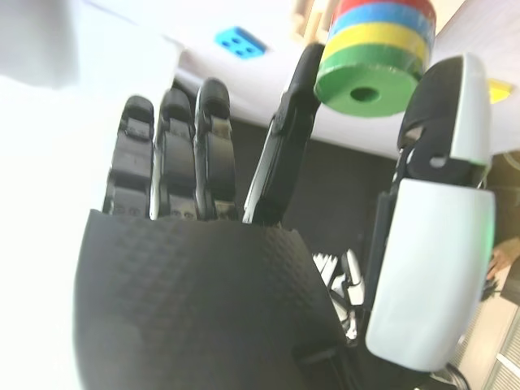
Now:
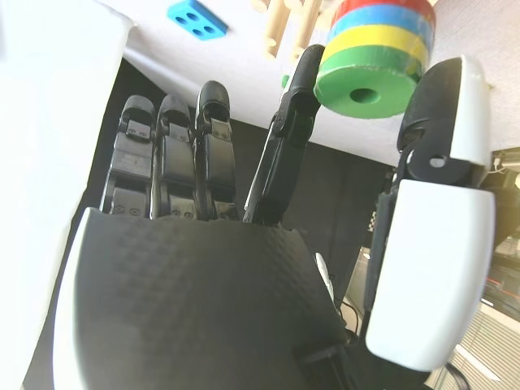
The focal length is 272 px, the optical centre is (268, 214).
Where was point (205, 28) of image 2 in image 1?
[246, 49]
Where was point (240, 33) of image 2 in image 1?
[277, 52]
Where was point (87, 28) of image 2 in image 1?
[147, 54]
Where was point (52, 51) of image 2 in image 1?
[118, 75]
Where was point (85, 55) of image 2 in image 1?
[145, 77]
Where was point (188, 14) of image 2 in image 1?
[232, 38]
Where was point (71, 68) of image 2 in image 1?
[133, 88]
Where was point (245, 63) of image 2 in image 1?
[280, 77]
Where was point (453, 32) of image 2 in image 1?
[470, 42]
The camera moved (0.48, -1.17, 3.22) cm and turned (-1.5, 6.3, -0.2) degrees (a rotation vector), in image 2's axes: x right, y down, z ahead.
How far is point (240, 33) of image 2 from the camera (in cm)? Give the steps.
Same point in image 1: (277, 52)
Lens distortion: small
Corrected for the turn = (277, 52) rotated by (1.5, -6.3, 0.2) degrees = (248, 42)
Disparity in y = 42 - 33 = 9 px, too small to triangulate
Depth ≈ 25.2 cm
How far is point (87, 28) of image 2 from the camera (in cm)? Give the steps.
Same point in image 1: (147, 54)
Lens distortion: too large to triangulate
Depth ≈ 27.1 cm
